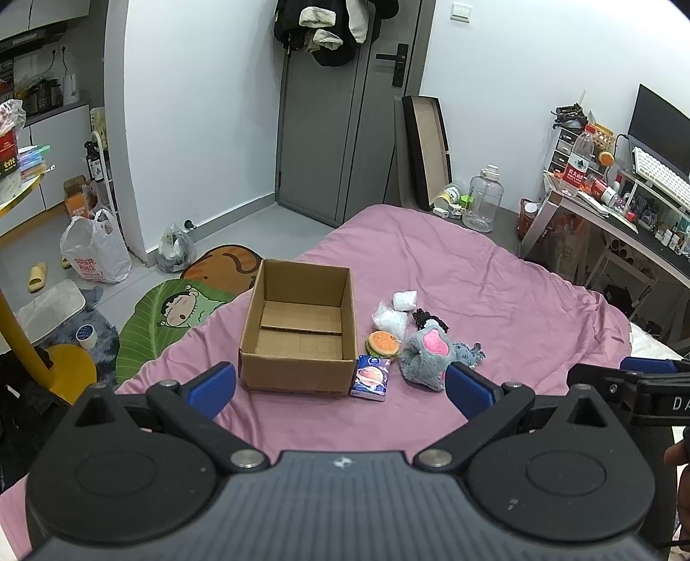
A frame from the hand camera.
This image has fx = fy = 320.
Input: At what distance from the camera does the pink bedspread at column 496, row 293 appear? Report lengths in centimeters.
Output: 67.7 cm
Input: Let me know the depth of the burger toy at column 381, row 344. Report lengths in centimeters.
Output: 51.0 cm
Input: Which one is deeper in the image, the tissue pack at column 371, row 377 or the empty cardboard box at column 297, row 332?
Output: the empty cardboard box
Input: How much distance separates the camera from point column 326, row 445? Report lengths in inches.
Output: 15.4 in
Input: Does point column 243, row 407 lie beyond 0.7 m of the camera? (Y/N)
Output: N
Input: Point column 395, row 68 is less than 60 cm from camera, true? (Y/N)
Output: N
